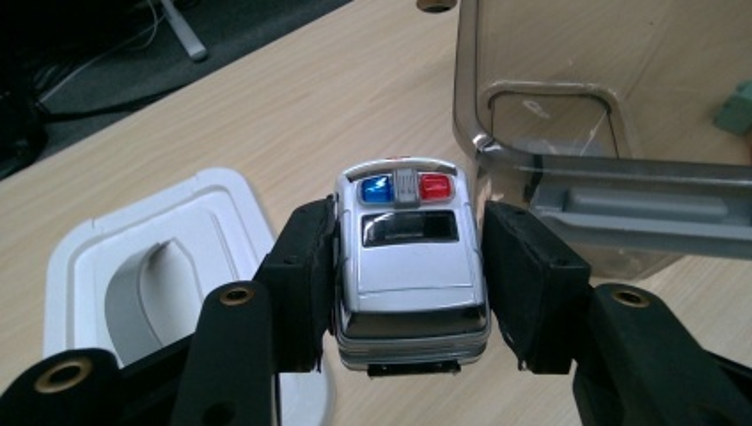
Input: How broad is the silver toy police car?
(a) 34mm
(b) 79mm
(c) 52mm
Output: a
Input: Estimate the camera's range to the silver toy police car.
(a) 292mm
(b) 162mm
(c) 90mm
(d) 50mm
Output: c
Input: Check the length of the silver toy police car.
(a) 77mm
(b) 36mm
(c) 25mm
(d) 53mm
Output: d
